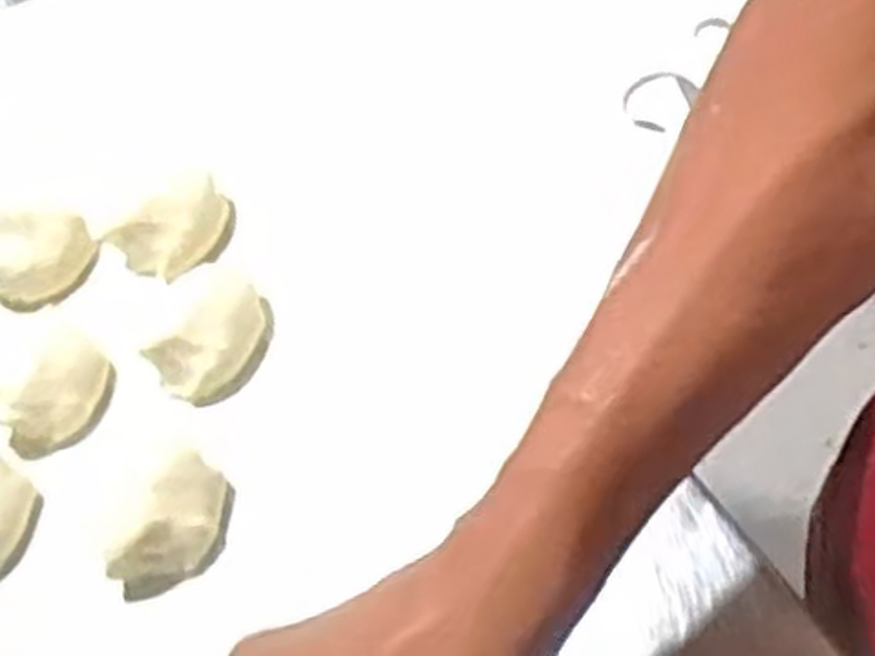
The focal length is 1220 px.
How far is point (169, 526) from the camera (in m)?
0.431
